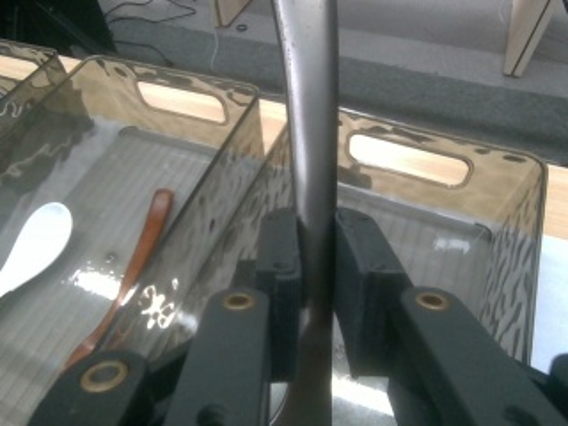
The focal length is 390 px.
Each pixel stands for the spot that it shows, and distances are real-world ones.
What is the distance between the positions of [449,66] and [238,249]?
4.815ft

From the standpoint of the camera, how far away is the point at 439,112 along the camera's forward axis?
1296mm

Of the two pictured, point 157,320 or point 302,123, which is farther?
point 157,320

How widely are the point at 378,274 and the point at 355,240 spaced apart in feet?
0.045

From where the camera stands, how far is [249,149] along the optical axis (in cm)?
28.4

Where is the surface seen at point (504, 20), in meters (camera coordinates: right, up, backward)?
(0.901, 0.786, -1.572)

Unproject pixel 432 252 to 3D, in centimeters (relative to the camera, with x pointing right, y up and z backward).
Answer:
(10.7, -2.9, -27.8)

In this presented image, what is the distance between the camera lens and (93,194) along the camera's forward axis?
0.324 metres

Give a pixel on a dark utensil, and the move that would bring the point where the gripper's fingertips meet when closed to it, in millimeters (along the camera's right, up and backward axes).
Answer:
(307,134), offset (-2, 25, 20)

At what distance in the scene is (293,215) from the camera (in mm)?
97

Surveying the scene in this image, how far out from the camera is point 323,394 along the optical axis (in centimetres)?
9.3

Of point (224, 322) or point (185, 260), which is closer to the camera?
point (224, 322)

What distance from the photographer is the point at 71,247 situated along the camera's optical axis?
0.295m

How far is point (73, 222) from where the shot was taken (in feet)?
1.010

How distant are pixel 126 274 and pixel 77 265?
0.164ft

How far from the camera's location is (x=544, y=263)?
0.272m

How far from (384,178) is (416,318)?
24.0 centimetres

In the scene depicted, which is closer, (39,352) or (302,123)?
(302,123)
